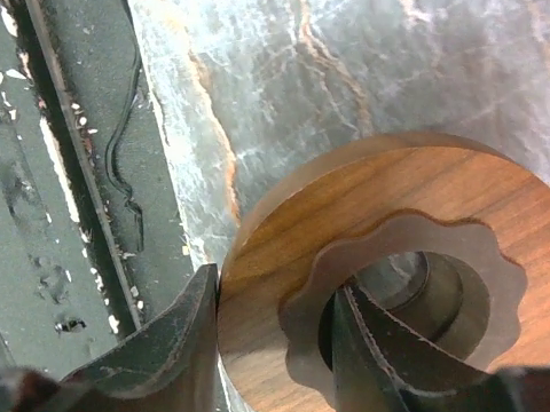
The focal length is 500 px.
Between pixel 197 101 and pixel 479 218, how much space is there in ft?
0.27

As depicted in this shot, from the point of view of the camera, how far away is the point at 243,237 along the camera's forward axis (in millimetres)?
122

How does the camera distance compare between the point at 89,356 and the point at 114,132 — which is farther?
the point at 89,356

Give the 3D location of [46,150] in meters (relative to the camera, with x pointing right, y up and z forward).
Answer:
(-0.065, 0.016, 0.143)

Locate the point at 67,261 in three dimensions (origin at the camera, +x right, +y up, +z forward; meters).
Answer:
(-0.066, -0.018, 0.157)

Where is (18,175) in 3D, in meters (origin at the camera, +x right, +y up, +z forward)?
(-0.074, 0.009, 0.145)

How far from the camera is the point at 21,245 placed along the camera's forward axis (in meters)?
0.15

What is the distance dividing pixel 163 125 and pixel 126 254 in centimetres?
4.8

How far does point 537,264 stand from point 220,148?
0.09 meters

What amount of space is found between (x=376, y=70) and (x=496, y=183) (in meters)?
0.05

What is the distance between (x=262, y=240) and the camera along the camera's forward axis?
0.12 meters

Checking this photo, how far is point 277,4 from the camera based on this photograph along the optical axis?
0.13 meters

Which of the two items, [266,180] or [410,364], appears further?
[266,180]

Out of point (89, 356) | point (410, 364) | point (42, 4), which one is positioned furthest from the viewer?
point (89, 356)

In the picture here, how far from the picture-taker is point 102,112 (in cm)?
14.7

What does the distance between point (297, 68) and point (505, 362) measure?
0.10 m

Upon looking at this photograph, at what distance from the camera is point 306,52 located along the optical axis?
137mm

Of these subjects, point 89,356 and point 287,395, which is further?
point 89,356

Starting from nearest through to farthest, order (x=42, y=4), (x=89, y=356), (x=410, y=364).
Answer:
1. (x=410, y=364)
2. (x=42, y=4)
3. (x=89, y=356)

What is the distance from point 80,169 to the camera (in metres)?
0.15

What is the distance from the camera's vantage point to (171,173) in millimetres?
148

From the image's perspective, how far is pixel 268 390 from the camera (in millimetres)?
136

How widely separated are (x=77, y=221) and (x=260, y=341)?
68mm
